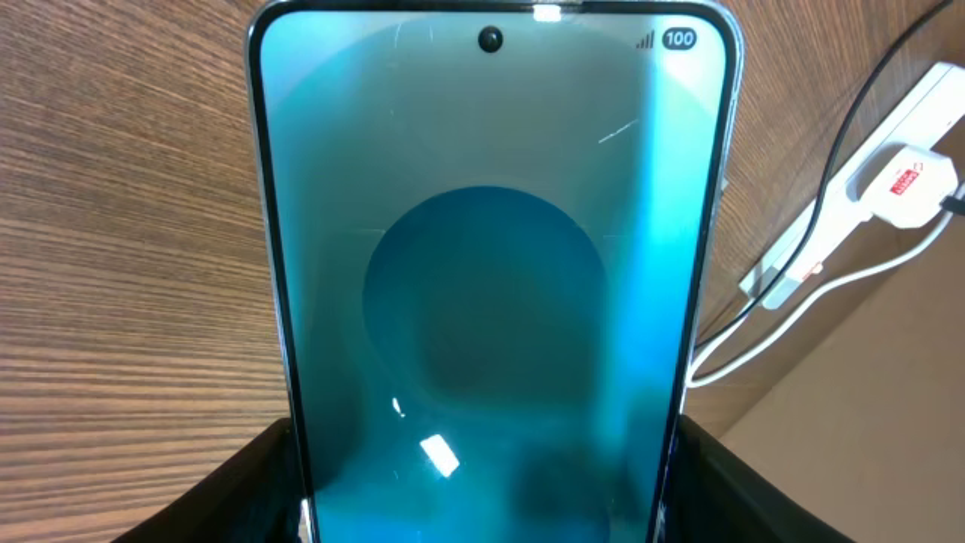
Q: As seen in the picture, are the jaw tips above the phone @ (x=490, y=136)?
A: no
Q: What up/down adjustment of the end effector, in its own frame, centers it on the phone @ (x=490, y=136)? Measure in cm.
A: up: 5.8 centimeters
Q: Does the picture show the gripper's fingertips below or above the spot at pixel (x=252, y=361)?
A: below
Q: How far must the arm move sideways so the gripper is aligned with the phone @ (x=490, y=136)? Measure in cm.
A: right: 0.2 centimeters
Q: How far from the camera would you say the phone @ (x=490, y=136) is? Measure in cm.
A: 7.3 centimeters
